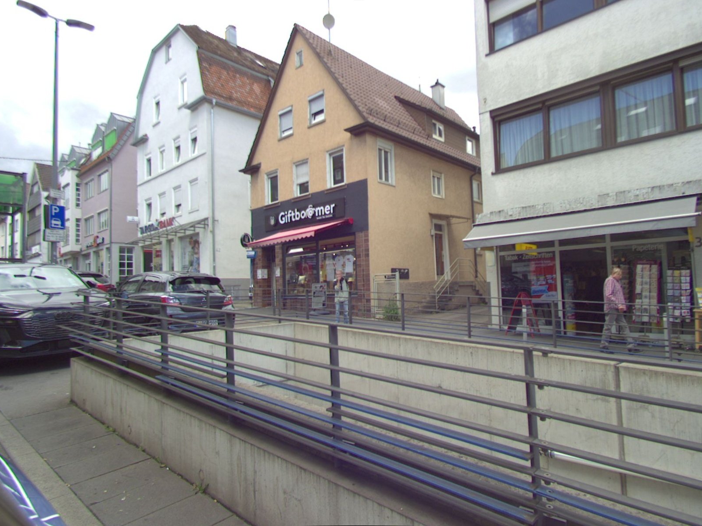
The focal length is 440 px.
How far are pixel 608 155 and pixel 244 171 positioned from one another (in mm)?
15109

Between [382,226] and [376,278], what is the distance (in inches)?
76.7

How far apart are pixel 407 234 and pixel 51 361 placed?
12.4 m

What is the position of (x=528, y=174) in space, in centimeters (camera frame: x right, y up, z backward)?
(477, 232, -1165)

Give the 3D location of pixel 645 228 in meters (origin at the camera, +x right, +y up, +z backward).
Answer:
(5.62, 0.63, -8.21)

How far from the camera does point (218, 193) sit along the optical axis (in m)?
23.6

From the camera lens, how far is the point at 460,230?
2015 centimetres

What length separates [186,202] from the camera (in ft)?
81.9

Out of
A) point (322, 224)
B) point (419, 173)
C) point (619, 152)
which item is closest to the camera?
point (619, 152)

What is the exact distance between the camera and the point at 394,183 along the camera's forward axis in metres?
16.7

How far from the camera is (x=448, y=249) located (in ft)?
63.1

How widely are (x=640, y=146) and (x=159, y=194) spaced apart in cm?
2562

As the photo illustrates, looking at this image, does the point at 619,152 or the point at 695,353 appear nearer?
the point at 695,353

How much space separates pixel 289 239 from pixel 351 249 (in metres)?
2.28

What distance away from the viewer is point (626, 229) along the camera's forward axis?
27.7 ft

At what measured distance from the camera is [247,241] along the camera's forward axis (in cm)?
2010

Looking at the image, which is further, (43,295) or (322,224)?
(322,224)

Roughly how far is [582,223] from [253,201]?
14.9m

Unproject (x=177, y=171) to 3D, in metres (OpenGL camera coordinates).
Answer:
(-10.09, 5.22, -25.78)

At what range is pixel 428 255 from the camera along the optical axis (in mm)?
18003

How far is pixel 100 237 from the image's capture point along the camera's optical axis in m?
34.7

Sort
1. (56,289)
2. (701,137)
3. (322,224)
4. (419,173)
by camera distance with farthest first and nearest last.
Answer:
(419,173) > (322,224) > (701,137) > (56,289)

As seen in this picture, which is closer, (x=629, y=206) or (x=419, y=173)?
(x=629, y=206)
